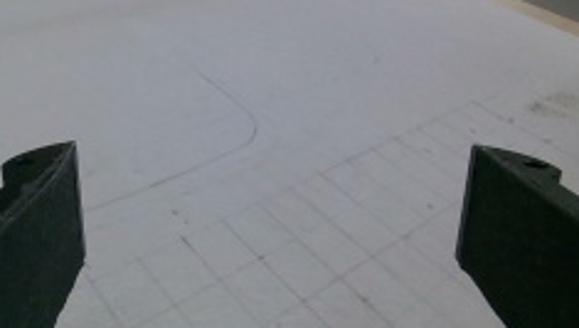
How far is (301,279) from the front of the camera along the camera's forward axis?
0.203 m

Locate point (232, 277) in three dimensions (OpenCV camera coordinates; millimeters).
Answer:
(-21, 42, 197)

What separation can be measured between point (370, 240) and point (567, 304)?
14.8 cm

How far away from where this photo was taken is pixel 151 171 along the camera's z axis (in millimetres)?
233

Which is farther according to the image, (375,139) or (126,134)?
(375,139)

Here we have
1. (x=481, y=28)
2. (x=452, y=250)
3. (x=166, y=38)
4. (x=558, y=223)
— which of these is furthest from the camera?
(x=481, y=28)

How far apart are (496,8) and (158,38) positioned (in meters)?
0.320

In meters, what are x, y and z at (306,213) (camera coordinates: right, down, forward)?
(0.007, 0.021, 0.233)

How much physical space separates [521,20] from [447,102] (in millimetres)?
198

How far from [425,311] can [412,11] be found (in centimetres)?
31.4

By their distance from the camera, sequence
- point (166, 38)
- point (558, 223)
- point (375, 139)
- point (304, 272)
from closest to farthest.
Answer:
point (558, 223), point (304, 272), point (375, 139), point (166, 38)

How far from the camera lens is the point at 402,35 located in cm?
40.9

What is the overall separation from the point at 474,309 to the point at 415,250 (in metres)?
0.031

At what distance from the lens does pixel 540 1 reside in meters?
2.759

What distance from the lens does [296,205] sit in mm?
236

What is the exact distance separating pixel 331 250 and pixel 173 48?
0.582 feet

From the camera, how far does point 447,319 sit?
20.3 cm

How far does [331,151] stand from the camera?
0.273 meters

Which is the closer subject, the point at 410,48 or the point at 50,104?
the point at 50,104

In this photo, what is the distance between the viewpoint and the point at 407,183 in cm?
26.4

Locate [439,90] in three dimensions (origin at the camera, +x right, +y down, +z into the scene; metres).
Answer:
(0.093, -0.047, 0.349)

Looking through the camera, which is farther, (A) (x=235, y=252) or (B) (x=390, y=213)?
(B) (x=390, y=213)

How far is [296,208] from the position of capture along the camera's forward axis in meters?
0.235
